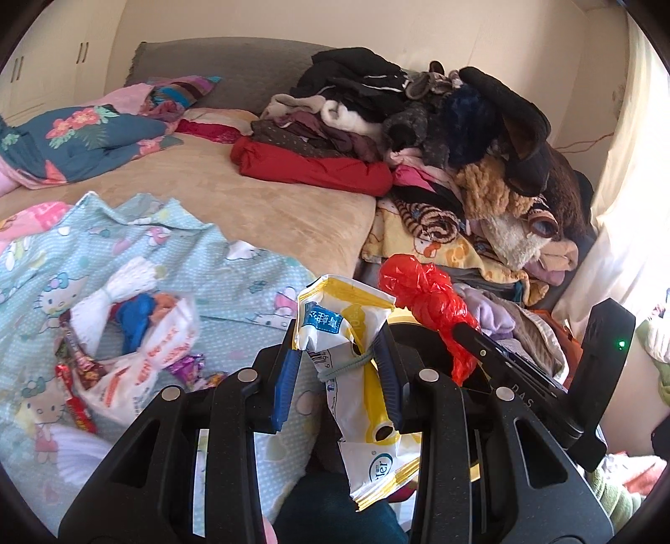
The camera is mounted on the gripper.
distance from camera to pixel (269, 128) in cm? Format: JSON
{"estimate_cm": 73.3}
How far from the camera would you say pixel (210, 170) is in cm? Format: JSON
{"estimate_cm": 69.1}
From where this photo was taken, how far away is pixel (524, 109) in cm? Format: JSON
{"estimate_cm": 52.9}
Judging from the image, how far is pixel (275, 451) from pixel (524, 109) in cm? Format: JSON
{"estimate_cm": 99.5}
how far between pixel (450, 316) and pixel (269, 128)
Answer in cm. Format: JSON
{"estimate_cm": 78.3}
Find the distance between pixel (184, 220) and pixel (210, 170). Answer in cm. Format: JSON
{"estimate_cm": 37.2}
Quick one: depth of pixel (450, 316) in cm? Format: JSON
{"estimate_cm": 21.0}
